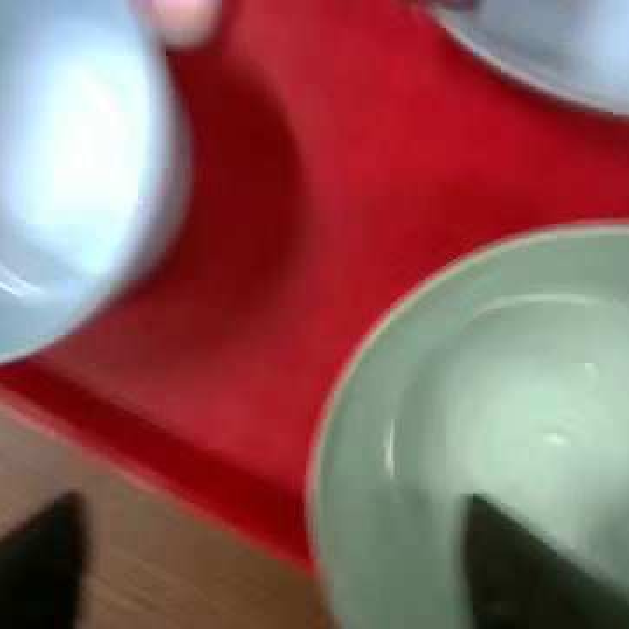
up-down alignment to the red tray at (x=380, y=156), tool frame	2 inches up
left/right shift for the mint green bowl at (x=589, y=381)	3 inches right
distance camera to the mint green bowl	6 inches
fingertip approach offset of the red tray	4 inches
